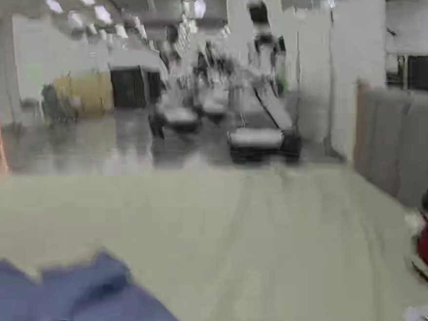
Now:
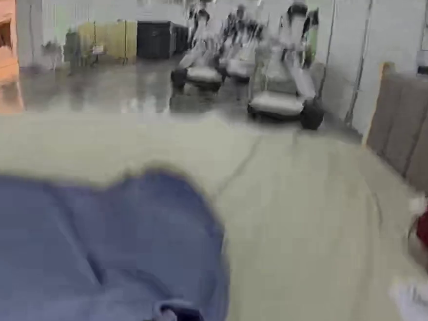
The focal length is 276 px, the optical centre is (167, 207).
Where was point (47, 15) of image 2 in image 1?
[21, 70]
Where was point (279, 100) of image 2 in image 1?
[258, 134]
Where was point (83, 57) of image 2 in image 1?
[62, 111]
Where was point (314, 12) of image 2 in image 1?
[280, 39]
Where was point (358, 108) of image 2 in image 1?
[336, 131]
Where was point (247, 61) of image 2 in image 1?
[221, 97]
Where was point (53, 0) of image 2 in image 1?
[27, 56]
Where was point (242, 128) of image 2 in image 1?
[228, 169]
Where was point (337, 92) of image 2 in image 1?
[312, 117]
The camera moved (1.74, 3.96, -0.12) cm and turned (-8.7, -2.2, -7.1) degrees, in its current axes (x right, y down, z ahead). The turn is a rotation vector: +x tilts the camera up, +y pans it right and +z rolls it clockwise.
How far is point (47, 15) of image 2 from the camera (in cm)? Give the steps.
In image 1: (21, 70)
Lens distortion: too large to triangulate
Depth: about 538.2 cm
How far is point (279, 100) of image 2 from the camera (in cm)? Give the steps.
In image 1: (258, 134)
Lens distortion: too large to triangulate
Depth: about 220.4 cm
